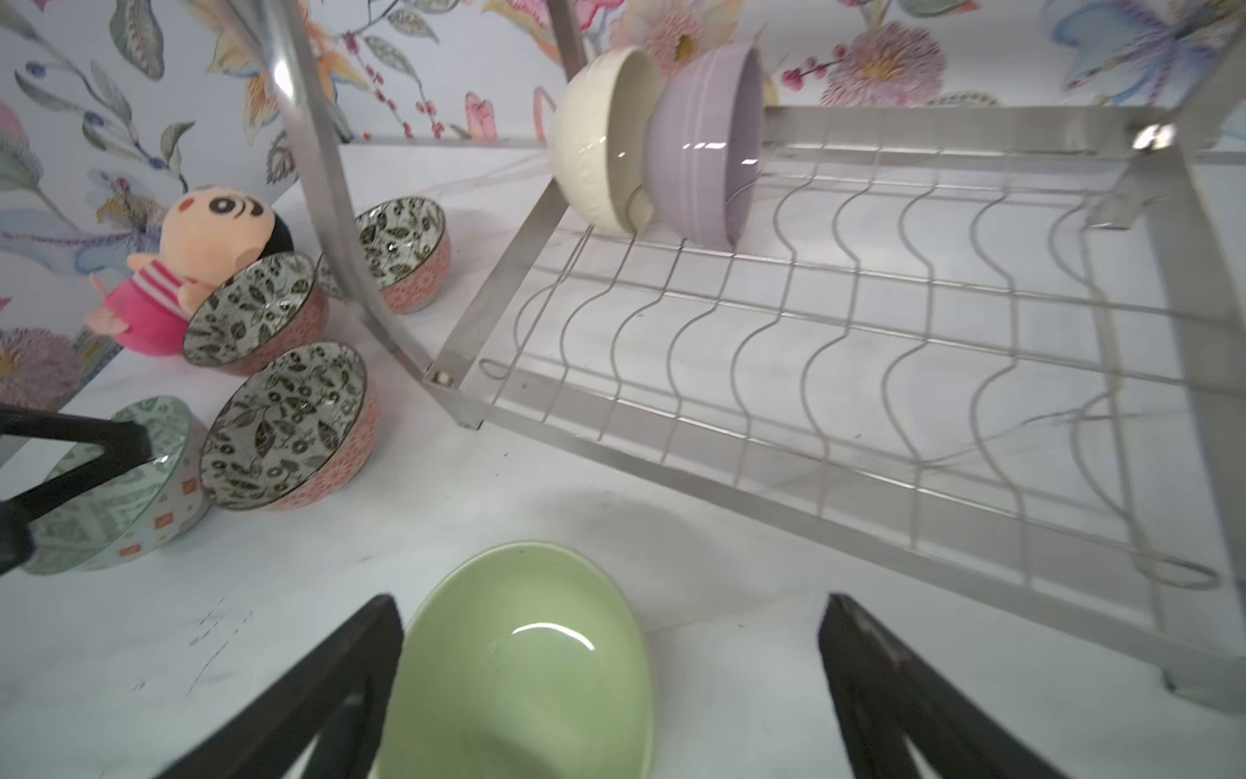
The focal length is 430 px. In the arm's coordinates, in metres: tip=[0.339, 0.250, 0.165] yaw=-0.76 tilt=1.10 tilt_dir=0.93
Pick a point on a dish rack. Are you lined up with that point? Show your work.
Dish rack: pixel (945, 380)
Going straight down, the gripper lands at: (669, 663)
Error right in the picture ≈ 0.175 m
Error up in the picture ≈ 0.129 m
Picture right, in the arm's axes = (cos(yaw), sin(yaw)) = (cos(-0.76), sin(-0.76)) = (0.725, -0.689)
Picture up, in the arm's axes = (-sin(yaw), cos(yaw)) = (0.689, 0.725)
Move = error right * picture right + error up * picture up = 0.175 * (0.725, -0.689) + 0.129 * (0.689, 0.725) = (0.216, -0.027) m
New position = tip + move = (0.339, 0.250) + (0.216, -0.027) = (0.555, 0.223) m
Length of the move = sqrt(0.216^2 + (-0.027)^2) = 0.218 m
Lined up (within 0.02 m)? 0.218 >= 0.02, so no
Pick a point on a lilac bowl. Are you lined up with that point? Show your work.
Lilac bowl: pixel (703, 139)
Going straight down, the gripper lands at: (669, 663)
Error right in the picture ≈ 0.050 m
Error up in the picture ≈ 0.222 m
Picture right, in the arm's axes = (cos(yaw), sin(yaw)) = (cos(-0.76), sin(-0.76)) = (0.725, -0.689)
Picture up, in the arm's axes = (-sin(yaw), cos(yaw)) = (0.689, 0.725)
Move = error right * picture right + error up * picture up = 0.050 * (0.725, -0.689) + 0.222 * (0.689, 0.725) = (0.189, 0.127) m
New position = tip + move = (0.339, 0.250) + (0.189, 0.127) = (0.528, 0.377) m
Length of the move = sqrt(0.189^2 + 0.127^2) = 0.228 m
Lined up (within 0.02 m)? 0.228 >= 0.02, so no
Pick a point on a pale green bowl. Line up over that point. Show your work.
Pale green bowl: pixel (525, 677)
Going straight down, the gripper lands at: (669, 663)
Error right in the picture ≈ -0.076 m
Error up in the picture ≈ -0.004 m
Picture right, in the arm's axes = (cos(yaw), sin(yaw)) = (cos(-0.76), sin(-0.76)) = (0.725, -0.689)
Picture up, in the arm's axes = (-sin(yaw), cos(yaw)) = (0.689, 0.725)
Move = error right * picture right + error up * picture up = -0.076 * (0.725, -0.689) + (-0.004) * (0.689, 0.725) = (-0.058, 0.049) m
New position = tip + move = (0.339, 0.250) + (-0.058, 0.049) = (0.281, 0.299) m
Length of the move = sqrt((-0.058)^2 + 0.049^2) = 0.076 m
Lined up to begin with (within 0.02 m)? 0.076 >= 0.02, so no
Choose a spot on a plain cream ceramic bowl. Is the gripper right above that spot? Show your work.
Plain cream ceramic bowl: pixel (616, 87)
Going straight down, the gripper lands at: (669, 663)
Error right in the picture ≈ 0.005 m, after correcting for the viewing angle (in raw pixels, the point is left of the landing spot)
Error up in the picture ≈ 0.272 m
Picture right, in the arm's axes = (cos(yaw), sin(yaw)) = (cos(-0.76), sin(-0.76)) = (0.725, -0.689)
Picture up, in the arm's axes = (-sin(yaw), cos(yaw)) = (0.689, 0.725)
Move = error right * picture right + error up * picture up = 0.005 * (0.725, -0.689) + 0.272 * (0.689, 0.725) = (0.191, 0.194) m
New position = tip + move = (0.339, 0.250) + (0.191, 0.194) = (0.530, 0.444) m
Length of the move = sqrt(0.191^2 + 0.194^2) = 0.272 m
Lined up (within 0.02 m)? 0.272 >= 0.02, so no
